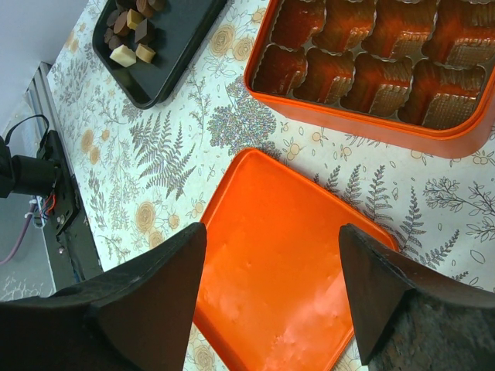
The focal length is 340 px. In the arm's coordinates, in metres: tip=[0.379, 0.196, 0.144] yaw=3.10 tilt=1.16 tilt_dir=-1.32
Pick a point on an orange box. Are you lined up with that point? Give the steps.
Orange box: at (476, 38)
Going straight down, the gripper lands at: (371, 241)
Gap right in the picture ≈ 0.087 m
Gap up in the picture ≈ 0.140 m
Picture right, in the arm's axes = (cos(yaw), sin(yaw)) = (cos(3.10), sin(3.10)) = (-0.999, 0.042)
Picture up, in the arm's axes = (-sin(yaw), cos(yaw)) = (-0.042, -0.999)
Move = gap right * picture right + gap up * picture up = 0.087 * (-0.999, 0.042) + 0.140 * (-0.042, -0.999) = (-0.093, -0.136) m
Goal = tip + move = (0.379, 0.196) + (-0.093, -0.136) = (0.286, 0.060) m
Distance to move = sqrt((-0.093)^2 + (-0.136)^2) = 0.165 m
Lined up (within 0.02 m)? 0.165 >= 0.02, so no
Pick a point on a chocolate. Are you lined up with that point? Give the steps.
Chocolate: at (144, 34)
Going straight down, the gripper lands at: (371, 241)
Gap right in the picture ≈ -0.291 m
Gap up in the picture ≈ 0.289 m
Picture right, in the arm's axes = (cos(yaw), sin(yaw)) = (cos(3.10), sin(3.10)) = (-0.999, 0.042)
Picture up, in the arm's axes = (-sin(yaw), cos(yaw)) = (-0.042, -0.999)
Move = gap right * picture right + gap up * picture up = -0.291 * (-0.999, 0.042) + 0.289 * (-0.042, -0.999) = (0.279, -0.301) m
Goal = tip + move = (0.379, 0.196) + (0.279, -0.301) = (0.658, -0.105) m
Distance to move = sqrt(0.279^2 + (-0.301)^2) = 0.410 m
Lined up (within 0.02 m)? 0.410 >= 0.02, so no
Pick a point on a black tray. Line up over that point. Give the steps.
Black tray: at (182, 22)
Going straight down, the gripper lands at: (371, 241)
Gap right in the picture ≈ -0.232 m
Gap up in the picture ≈ 0.292 m
Picture right, in the arm's axes = (cos(yaw), sin(yaw)) = (cos(3.10), sin(3.10)) = (-0.999, 0.042)
Picture up, in the arm's axes = (-sin(yaw), cos(yaw)) = (-0.042, -0.999)
Move = gap right * picture right + gap up * picture up = -0.232 * (-0.999, 0.042) + 0.292 * (-0.042, -0.999) = (0.220, -0.301) m
Goal = tip + move = (0.379, 0.196) + (0.220, -0.301) = (0.599, -0.105) m
Distance to move = sqrt(0.220^2 + (-0.301)^2) = 0.373 m
Lined up before the move (within 0.02 m)? 0.373 >= 0.02, so no
